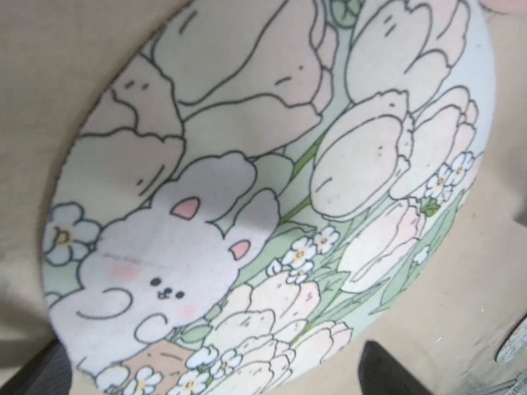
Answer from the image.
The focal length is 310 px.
From the hand camera's perspective, the pale green bunny coaster at 267,174 is offset from the gripper centerline by 1.8 inches up.
The off-center distance of the pale green bunny coaster at 267,174 from the gripper centerline is 0.5 inches to the right.
Counting only the direction the gripper points, the pale green bunny coaster at 267,174 is ahead of the jaw tips by 1.0 inches.
